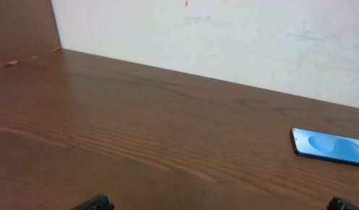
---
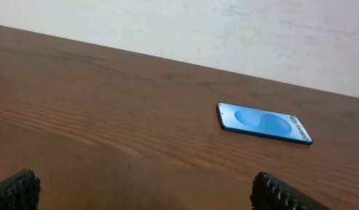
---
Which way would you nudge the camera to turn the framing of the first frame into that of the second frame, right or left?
right

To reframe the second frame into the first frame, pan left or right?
left

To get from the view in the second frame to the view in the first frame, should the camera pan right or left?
left

